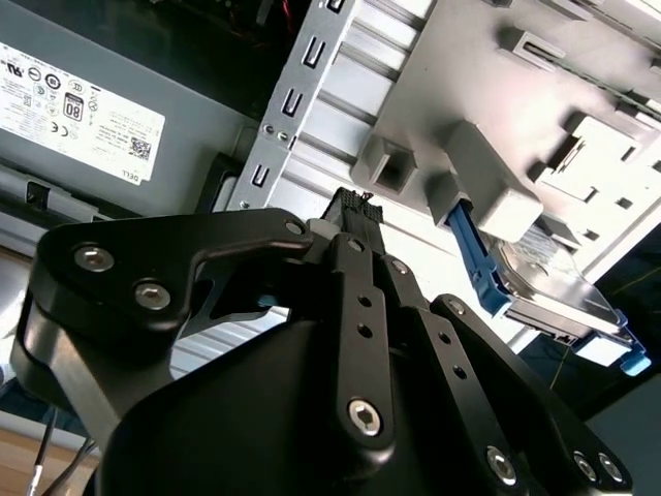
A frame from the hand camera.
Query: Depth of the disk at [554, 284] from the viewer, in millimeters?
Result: 271 mm
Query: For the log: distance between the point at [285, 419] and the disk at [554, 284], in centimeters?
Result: 25.8 cm
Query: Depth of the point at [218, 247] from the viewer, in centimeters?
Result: 9.1 cm
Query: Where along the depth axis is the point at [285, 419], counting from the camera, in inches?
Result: 2.6 in
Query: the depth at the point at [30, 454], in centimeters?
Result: 66.2 cm
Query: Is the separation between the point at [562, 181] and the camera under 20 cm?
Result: No
